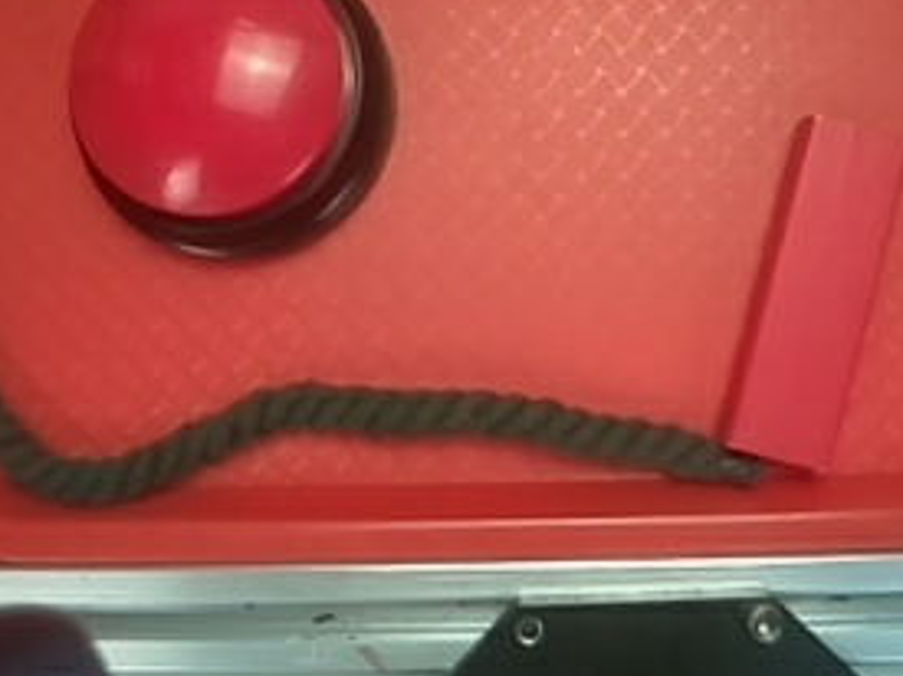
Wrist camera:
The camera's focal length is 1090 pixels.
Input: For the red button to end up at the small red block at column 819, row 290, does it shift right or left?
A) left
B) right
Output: B)
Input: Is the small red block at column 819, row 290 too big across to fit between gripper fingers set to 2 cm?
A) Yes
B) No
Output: A)
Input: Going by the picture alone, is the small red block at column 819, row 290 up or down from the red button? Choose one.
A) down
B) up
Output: A)
